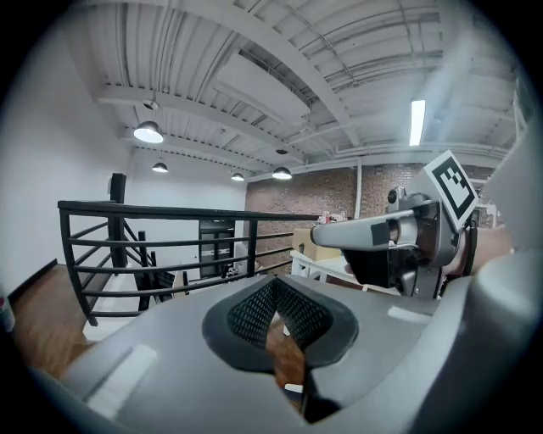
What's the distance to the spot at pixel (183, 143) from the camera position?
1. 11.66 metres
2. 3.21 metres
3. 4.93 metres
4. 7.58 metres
2. 3.21 metres
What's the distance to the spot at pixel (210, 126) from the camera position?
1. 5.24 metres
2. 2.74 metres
2. 2.74 metres
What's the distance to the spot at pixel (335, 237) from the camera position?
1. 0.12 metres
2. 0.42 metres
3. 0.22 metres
1. 0.12 metres
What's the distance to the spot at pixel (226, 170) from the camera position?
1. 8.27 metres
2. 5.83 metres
2. 5.83 metres
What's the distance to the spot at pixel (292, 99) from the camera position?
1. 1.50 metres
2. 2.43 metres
1. 1.50 metres
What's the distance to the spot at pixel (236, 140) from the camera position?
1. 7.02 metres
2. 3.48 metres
2. 3.48 metres
